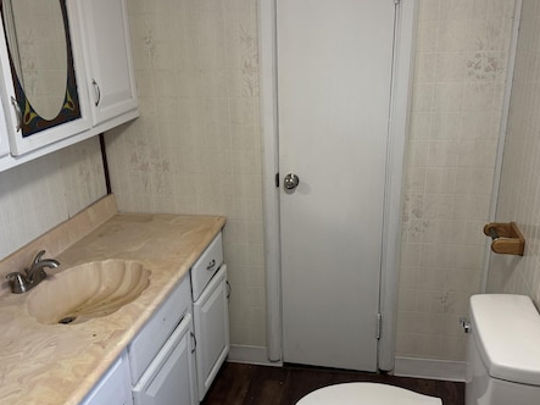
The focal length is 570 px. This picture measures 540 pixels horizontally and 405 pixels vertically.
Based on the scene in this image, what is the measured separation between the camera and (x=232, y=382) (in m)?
2.59

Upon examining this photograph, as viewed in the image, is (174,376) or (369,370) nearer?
(174,376)

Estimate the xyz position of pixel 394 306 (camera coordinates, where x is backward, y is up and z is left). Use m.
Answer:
(-2.50, -0.46, -0.55)

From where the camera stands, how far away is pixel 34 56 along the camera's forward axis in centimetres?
164

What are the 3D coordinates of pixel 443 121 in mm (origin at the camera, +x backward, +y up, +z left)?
(-2229, 311, -667)

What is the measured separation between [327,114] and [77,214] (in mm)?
1081

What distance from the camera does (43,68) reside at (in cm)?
168

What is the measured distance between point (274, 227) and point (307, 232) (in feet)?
0.47

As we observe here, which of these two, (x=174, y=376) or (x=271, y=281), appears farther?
(x=271, y=281)

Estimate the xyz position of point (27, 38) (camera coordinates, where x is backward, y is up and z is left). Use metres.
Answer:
(-1.61, 0.46, 0.69)

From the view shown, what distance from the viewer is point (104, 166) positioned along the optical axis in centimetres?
250

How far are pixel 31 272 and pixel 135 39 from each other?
3.44 ft

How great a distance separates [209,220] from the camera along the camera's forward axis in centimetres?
245

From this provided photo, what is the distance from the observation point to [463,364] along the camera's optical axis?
2550 millimetres

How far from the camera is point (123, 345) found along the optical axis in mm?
1503

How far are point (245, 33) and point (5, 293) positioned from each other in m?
1.30

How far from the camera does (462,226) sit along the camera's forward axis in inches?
92.1

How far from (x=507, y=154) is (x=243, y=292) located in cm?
126

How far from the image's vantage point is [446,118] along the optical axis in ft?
7.30

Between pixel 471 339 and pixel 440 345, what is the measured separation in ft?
2.92
